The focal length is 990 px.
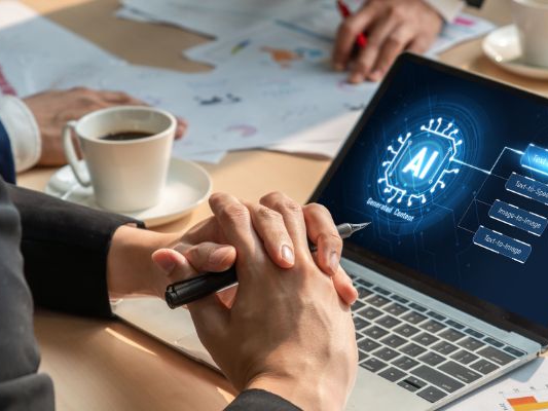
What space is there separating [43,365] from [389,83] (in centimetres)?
47

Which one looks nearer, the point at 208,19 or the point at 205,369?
the point at 205,369

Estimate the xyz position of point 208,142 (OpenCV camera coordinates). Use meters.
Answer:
(-0.09, -0.08, 1.29)

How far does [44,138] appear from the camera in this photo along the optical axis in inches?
48.4

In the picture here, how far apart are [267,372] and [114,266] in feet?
0.80

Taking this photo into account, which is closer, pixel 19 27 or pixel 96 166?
pixel 96 166

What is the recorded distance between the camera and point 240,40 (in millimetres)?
1614

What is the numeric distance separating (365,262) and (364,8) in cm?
72

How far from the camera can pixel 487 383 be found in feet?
2.72

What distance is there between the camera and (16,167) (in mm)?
1233

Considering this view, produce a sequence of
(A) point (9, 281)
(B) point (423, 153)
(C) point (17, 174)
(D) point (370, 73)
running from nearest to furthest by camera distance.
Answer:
1. (A) point (9, 281)
2. (B) point (423, 153)
3. (C) point (17, 174)
4. (D) point (370, 73)

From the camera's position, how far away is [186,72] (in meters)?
1.51

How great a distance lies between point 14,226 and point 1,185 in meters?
0.03

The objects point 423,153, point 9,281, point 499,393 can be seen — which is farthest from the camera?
point 423,153

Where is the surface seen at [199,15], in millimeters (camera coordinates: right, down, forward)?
(-129, -330, 1716)

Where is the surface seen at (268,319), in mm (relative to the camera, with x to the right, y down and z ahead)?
(-4, 91, 792)

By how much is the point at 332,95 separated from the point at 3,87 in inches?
19.2

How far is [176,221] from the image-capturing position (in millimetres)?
1119

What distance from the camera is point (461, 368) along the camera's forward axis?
2.74 feet

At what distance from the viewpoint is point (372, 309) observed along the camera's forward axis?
0.92 m

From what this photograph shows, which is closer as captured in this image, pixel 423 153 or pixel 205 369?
pixel 205 369

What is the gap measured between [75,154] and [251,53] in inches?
18.2

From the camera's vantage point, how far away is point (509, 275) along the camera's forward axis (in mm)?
900
